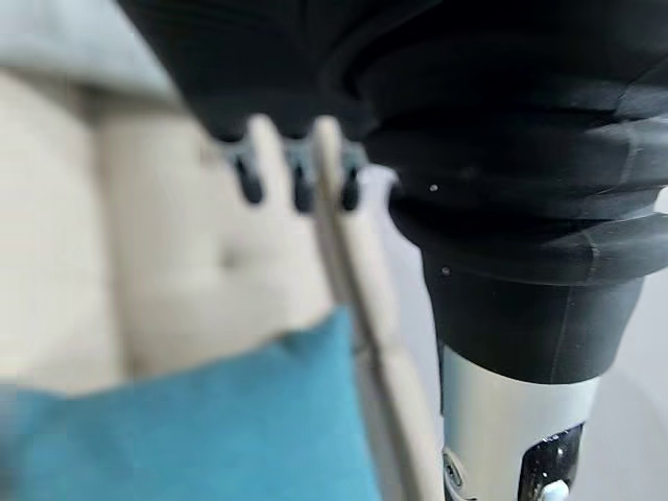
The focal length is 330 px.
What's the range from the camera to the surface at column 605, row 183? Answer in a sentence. The surface at column 605, row 183 sits 6.4 centimetres from the camera.
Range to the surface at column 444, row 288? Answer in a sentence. The camera sees the surface at column 444, row 288 at a depth of 9.9 centimetres.
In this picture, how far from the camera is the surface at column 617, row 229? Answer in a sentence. The z-distance from the camera to the surface at column 617, row 229 is 7.3 centimetres.
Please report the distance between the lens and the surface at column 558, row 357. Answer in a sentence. The z-distance from the camera to the surface at column 558, row 357 is 9.1 centimetres.
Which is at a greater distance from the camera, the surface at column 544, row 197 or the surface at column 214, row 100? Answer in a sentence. Between the surface at column 214, row 100 and the surface at column 544, row 197, the one that lies farther from the camera is the surface at column 214, row 100.
